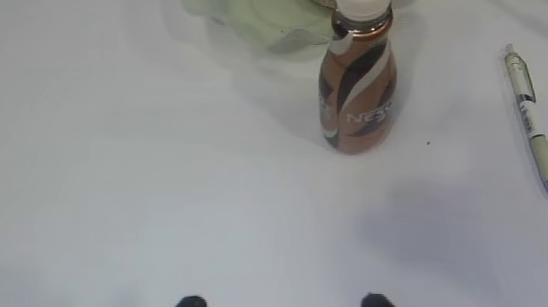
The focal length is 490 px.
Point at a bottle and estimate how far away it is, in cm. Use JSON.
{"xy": [358, 74], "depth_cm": 32.6}
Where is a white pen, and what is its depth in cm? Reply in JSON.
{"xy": [516, 66], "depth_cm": 43.0}
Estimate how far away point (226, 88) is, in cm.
46.2
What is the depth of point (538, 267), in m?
0.371
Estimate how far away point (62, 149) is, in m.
0.457
